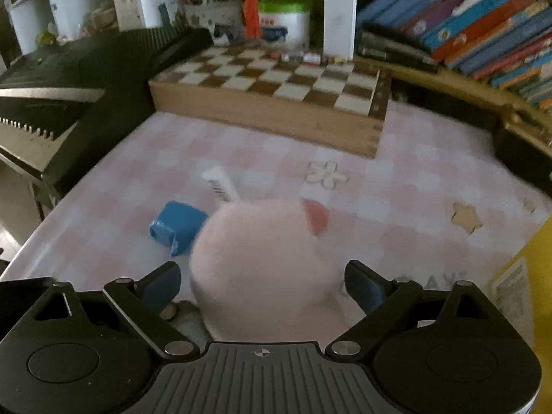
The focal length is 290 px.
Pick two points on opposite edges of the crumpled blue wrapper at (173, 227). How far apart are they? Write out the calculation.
True size: about 3.6 cm
Edges: (164, 246), (187, 204)
Size in the image = sqrt((187 - 164)^2 + (246 - 204)^2) = 48 px
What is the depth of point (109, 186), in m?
0.263
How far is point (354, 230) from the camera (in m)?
0.214
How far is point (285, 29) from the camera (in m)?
0.408
